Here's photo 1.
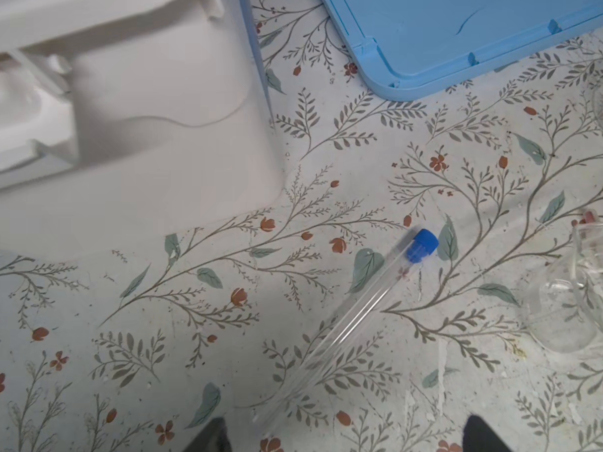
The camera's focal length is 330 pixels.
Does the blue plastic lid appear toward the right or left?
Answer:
right
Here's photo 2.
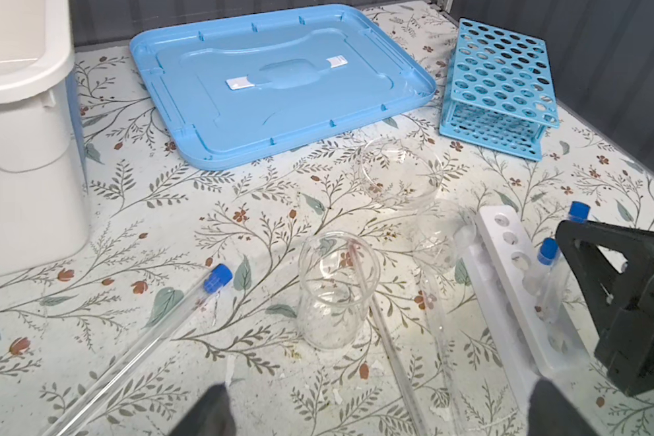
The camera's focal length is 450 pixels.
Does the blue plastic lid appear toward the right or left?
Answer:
left
